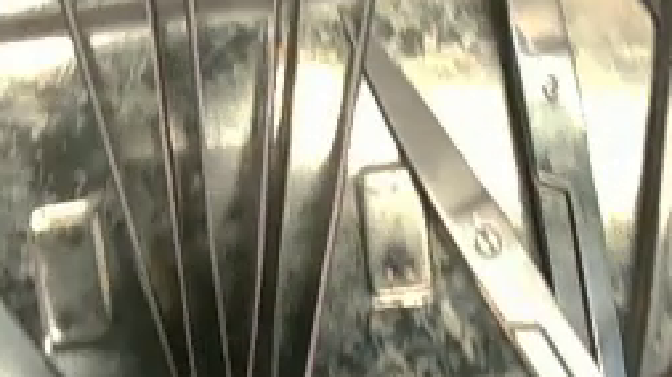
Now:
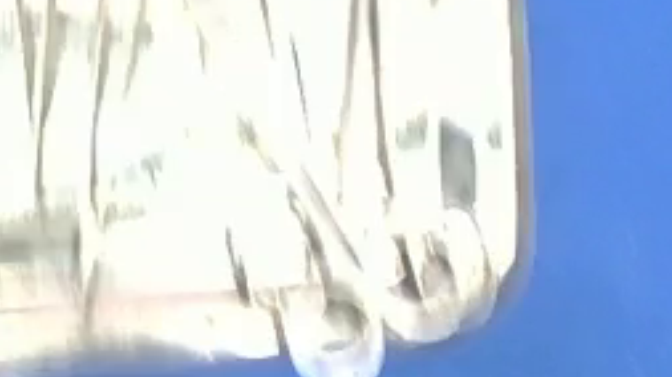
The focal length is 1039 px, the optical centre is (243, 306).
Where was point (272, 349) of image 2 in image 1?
out of view
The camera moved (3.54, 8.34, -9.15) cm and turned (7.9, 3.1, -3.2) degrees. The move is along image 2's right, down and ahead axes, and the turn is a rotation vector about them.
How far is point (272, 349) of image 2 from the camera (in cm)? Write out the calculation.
Same point in image 1: out of view, so can't triangulate
Depth ≈ 29.3 cm
